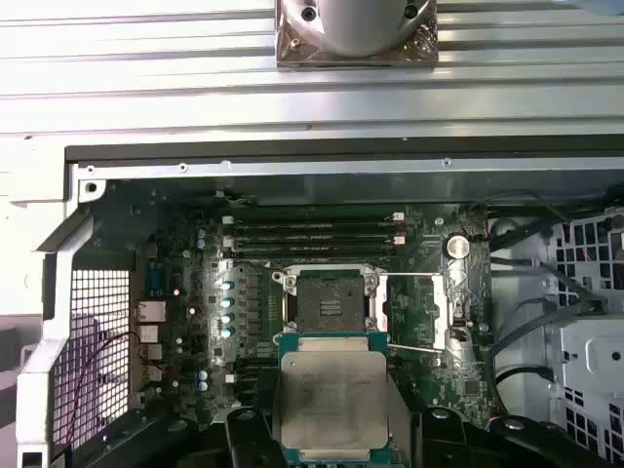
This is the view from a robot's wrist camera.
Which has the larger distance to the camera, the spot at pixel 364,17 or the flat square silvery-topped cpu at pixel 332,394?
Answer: My answer is the spot at pixel 364,17.
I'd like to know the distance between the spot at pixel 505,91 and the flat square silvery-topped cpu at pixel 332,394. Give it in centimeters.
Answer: Roughly 35.5 cm in a straight line.
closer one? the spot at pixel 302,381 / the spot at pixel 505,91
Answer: the spot at pixel 302,381
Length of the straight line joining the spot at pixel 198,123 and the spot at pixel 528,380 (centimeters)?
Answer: It comes to 39.5 cm.
